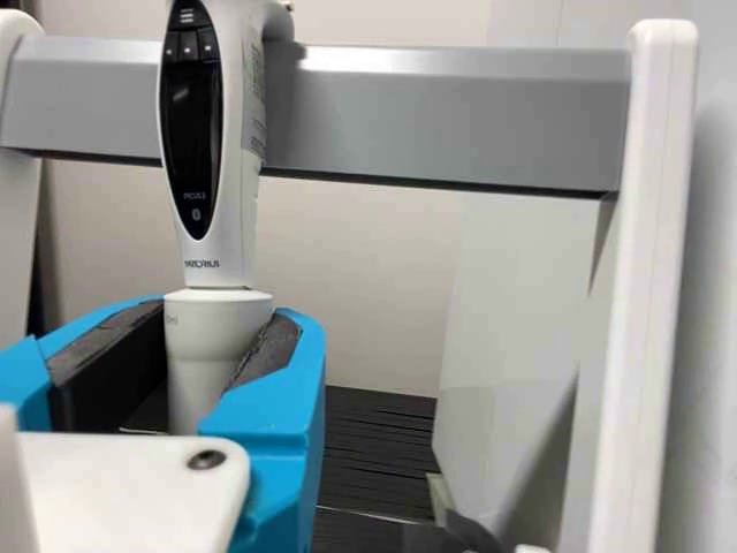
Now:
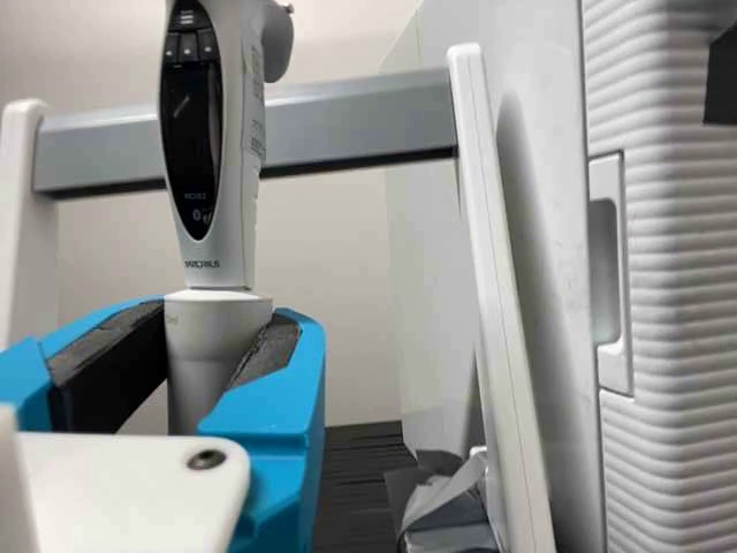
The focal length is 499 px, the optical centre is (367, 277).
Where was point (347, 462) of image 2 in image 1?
[367, 442]
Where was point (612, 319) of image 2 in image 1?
out of view
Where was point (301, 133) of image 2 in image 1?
[375, 124]
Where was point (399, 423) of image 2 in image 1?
[433, 401]
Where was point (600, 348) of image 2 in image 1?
out of view
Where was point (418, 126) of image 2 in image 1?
[561, 144]
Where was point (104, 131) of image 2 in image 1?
[97, 73]
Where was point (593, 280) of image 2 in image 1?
out of view
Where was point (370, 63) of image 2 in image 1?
out of view
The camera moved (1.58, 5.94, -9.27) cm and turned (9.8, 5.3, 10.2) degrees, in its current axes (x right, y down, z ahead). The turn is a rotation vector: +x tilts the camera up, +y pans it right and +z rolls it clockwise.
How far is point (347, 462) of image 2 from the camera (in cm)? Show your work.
Same point in image 1: (367, 442)
Lens distortion: small
Corrected for the turn = (367, 442) rotated by (-9.8, -5.3, -10.2) degrees = (359, 545)
Disparity in y = 545 - 462 = 83 px
Pixels from centre = 545 - 277 = 268 px
Depth = (focal length * move down - pixels from centre * move ahead) / disparity = (499 * 5.94 - 268 * (-9.27)) / 83 = (2964.06 - (-2484.36)) / 83 = 5448.42 / 83 = 65.6 cm
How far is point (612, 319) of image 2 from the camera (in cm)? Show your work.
Same point in image 1: out of view, so can't triangulate
Depth ~ 23.7 cm
